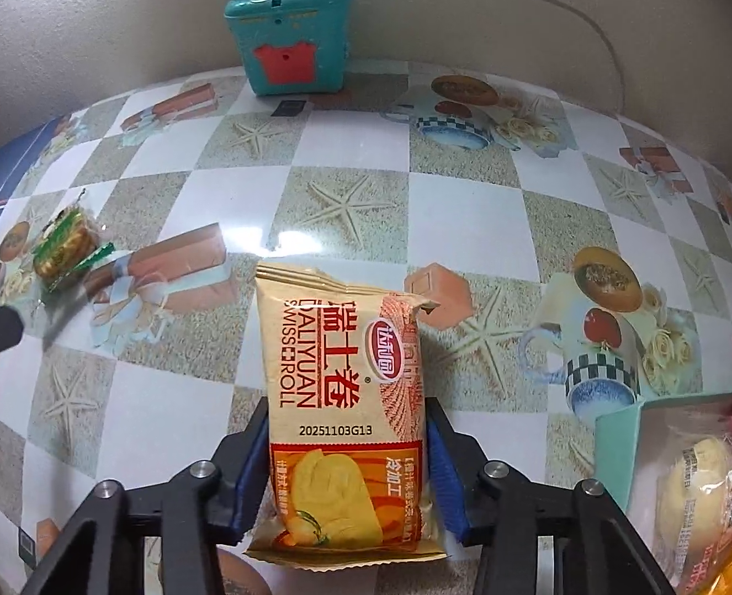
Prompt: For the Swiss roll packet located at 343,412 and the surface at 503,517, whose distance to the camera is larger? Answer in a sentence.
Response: The farther one is the Swiss roll packet located at 343,412.

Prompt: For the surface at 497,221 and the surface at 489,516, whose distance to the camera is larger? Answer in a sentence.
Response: The farther one is the surface at 497,221.

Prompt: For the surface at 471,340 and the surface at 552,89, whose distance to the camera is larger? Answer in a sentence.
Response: The farther one is the surface at 552,89.

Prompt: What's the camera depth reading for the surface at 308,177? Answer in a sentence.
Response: I'd estimate 17.6 cm.

